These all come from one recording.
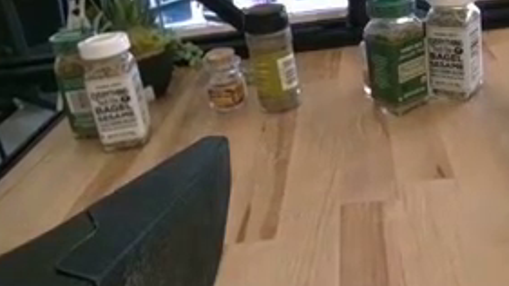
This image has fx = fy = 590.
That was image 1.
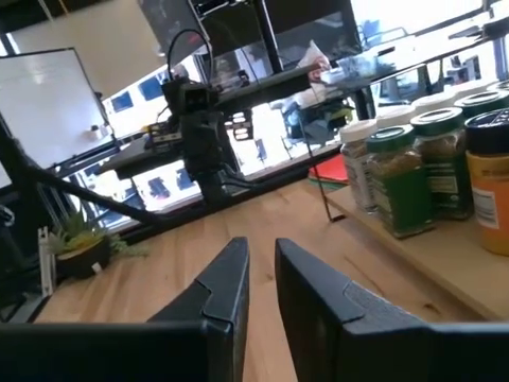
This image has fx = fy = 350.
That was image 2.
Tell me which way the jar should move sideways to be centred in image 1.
right
